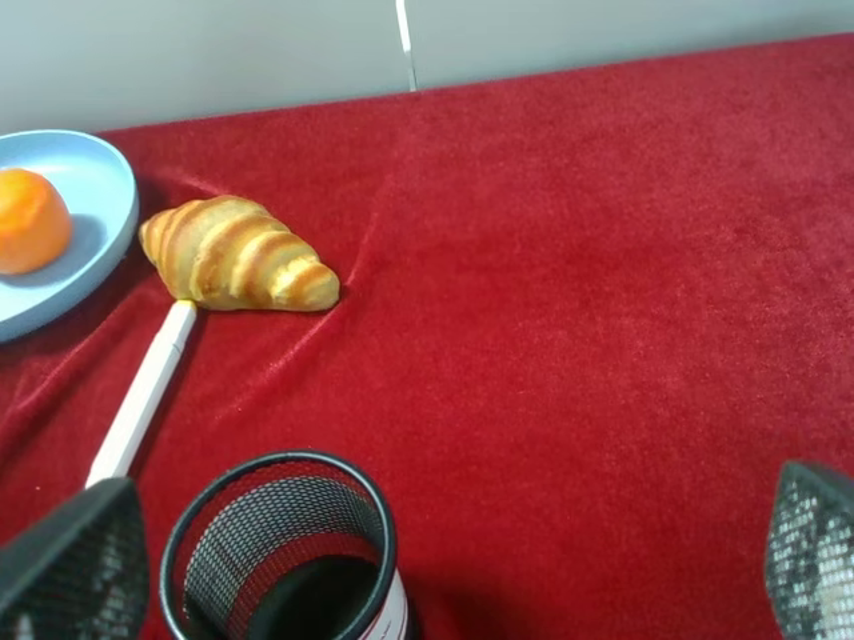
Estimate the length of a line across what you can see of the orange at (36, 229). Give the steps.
True size: about 6.2 cm
Endpoints: (36, 174), (36, 270)
Apparent size = 270 - 174 = 96 px
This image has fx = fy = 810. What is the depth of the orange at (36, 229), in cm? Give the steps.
Distance from the camera = focal length * true size / apparent size = 810 * 6.2 / 96 = 52.3 cm
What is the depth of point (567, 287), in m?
0.51
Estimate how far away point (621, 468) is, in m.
0.41
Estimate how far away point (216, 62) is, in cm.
66.3
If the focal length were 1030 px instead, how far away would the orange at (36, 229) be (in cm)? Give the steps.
Distance from the camera = focal length * true size / apparent size = 1030 * 6.2 / 96 = 66.5 cm
